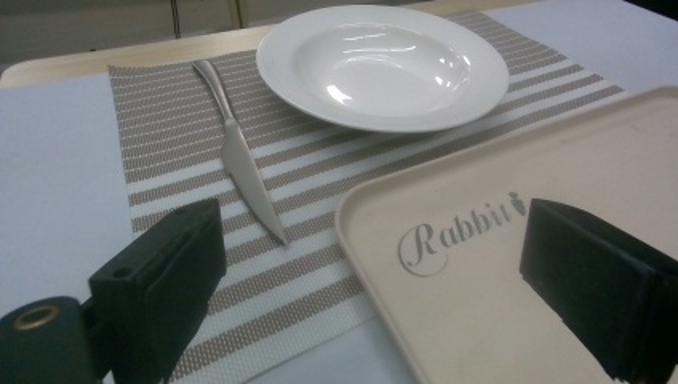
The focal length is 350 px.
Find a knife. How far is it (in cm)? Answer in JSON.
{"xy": [240, 160], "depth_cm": 24.2}
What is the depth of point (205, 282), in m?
0.079
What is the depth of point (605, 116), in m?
0.300
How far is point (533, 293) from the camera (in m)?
0.185
